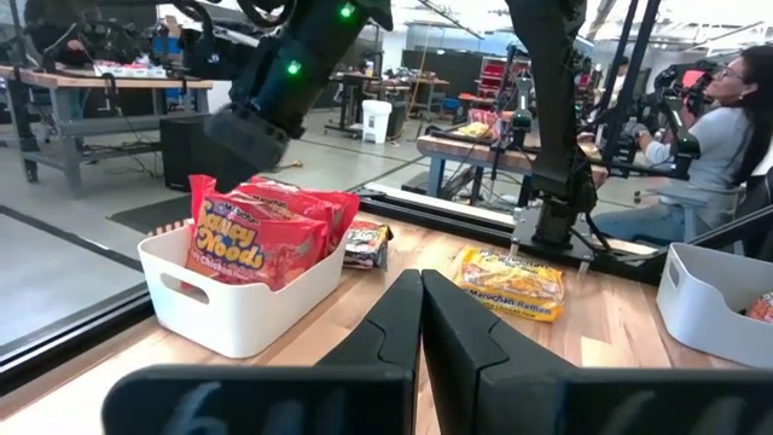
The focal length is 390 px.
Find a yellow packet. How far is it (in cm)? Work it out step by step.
Pixel: (516, 285)
Endpoints: (459, 270), (562, 299)
Apparent size = sqrt((562 - 459)^2 + (299 - 270)^2) = 107 px
Physical size ≈ 12.7 cm
Depth = focal length * physical size / apparent size = 390 * 12.7 / 107 = 46.3 cm
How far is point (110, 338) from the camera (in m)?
0.353
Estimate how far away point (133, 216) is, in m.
2.680
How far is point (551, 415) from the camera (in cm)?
4.1
